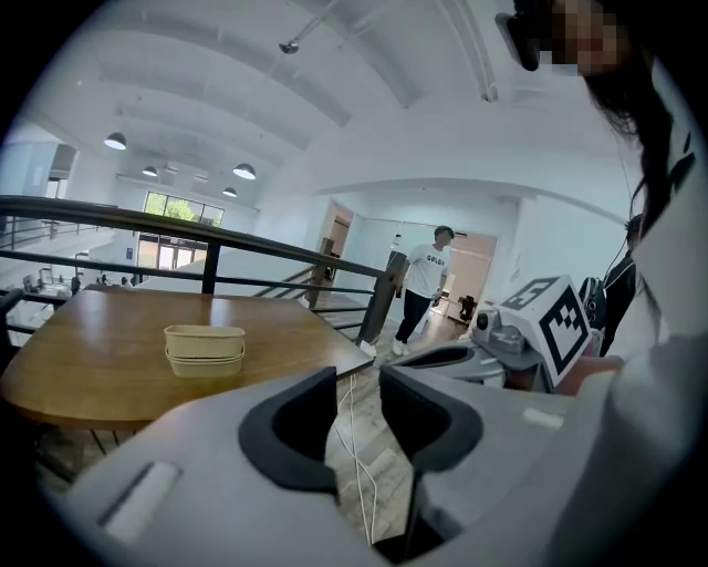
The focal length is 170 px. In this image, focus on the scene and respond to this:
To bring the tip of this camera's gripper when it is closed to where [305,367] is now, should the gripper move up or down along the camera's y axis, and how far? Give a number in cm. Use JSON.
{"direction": "down", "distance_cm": 16.5}

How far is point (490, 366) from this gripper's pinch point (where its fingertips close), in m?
0.104

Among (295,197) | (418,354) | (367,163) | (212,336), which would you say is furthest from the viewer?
(295,197)

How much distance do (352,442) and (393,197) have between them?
4.124 m

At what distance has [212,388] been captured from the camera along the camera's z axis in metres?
0.238

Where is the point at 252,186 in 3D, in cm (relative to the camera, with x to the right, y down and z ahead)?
(-344.8, -334.7, 458.3)

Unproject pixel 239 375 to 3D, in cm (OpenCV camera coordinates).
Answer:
(-25.8, 19.8, 30.1)

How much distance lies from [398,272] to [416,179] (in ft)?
3.738

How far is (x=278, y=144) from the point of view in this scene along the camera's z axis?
298.0cm

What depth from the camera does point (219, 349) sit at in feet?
0.874

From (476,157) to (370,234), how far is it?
10.159 ft

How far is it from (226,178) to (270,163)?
174.4 centimetres

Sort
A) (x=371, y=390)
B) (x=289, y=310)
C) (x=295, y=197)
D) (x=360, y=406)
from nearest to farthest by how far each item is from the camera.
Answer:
(x=289, y=310)
(x=360, y=406)
(x=371, y=390)
(x=295, y=197)

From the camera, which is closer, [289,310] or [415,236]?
[289,310]

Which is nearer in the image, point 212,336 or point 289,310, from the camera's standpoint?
point 212,336

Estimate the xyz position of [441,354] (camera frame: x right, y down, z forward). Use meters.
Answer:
(0.090, 0.071, 0.157)

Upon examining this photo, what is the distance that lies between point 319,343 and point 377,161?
2491 mm

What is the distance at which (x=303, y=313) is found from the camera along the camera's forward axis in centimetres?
77.9

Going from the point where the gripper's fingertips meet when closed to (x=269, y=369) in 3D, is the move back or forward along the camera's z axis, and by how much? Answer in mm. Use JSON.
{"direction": "forward", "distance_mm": 250}

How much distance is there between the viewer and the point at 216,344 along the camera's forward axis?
0.262 meters

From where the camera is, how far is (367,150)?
2.130 m

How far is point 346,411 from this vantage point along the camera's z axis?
1066 millimetres

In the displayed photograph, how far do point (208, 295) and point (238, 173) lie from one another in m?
3.642

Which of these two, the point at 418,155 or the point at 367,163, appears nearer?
the point at 418,155

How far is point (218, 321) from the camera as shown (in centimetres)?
45.7

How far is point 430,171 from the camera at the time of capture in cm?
157.0

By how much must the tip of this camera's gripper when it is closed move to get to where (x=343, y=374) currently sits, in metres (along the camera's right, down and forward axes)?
(-0.044, 0.203, 0.342)
